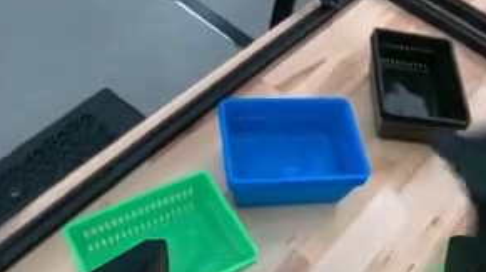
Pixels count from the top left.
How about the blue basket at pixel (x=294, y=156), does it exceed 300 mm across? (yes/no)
no
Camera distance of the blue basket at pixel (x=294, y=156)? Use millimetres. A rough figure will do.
Close to 660 mm.
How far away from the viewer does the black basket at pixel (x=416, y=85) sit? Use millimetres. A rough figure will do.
The depth is 769 mm.
